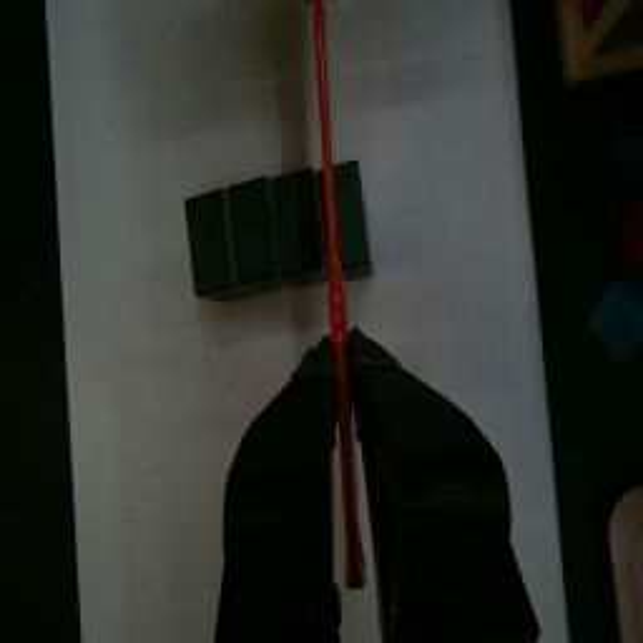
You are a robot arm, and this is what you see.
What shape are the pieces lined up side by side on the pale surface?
Rectangular blocks
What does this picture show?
A dark gripper holds a thin red object above a row of dark green blocks on a pale surface, in dim light.
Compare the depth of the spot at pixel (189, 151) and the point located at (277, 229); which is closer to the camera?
The point located at (277, 229)
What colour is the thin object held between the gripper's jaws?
It is red.
